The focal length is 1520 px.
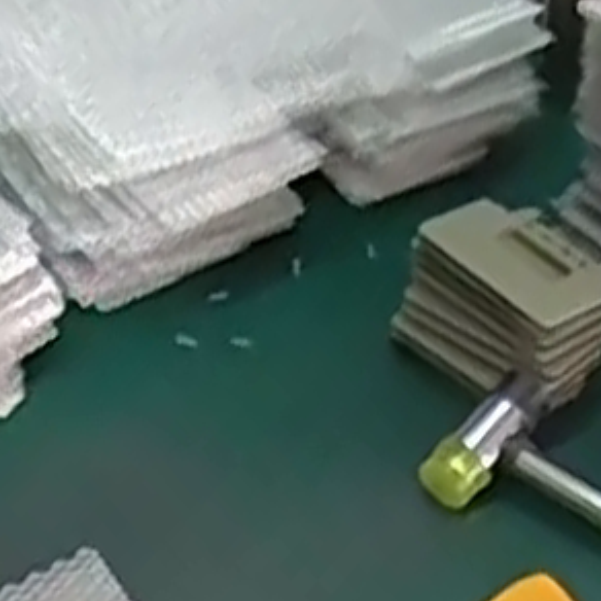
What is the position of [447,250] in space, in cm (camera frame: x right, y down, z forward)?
(6.2, -2.1, 64.1)

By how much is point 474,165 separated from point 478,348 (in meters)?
0.202

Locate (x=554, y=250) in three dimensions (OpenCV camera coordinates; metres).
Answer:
(0.108, -0.021, 0.641)

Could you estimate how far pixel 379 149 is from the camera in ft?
2.474

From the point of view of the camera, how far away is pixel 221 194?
0.682m

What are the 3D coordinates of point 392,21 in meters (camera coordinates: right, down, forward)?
(0.045, -0.136, 0.738)

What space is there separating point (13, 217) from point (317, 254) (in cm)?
16.2

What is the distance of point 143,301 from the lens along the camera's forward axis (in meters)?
0.720

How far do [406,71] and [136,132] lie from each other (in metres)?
0.135

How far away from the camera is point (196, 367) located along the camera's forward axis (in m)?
0.683

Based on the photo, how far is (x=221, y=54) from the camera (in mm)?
710

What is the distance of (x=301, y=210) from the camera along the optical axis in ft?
2.482

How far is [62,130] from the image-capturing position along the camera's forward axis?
0.672m

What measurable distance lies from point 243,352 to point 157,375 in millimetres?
41

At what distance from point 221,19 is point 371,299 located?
0.497 ft

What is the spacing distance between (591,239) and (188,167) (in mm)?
198

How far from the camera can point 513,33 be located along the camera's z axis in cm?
75.0

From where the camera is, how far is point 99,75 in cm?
69.8
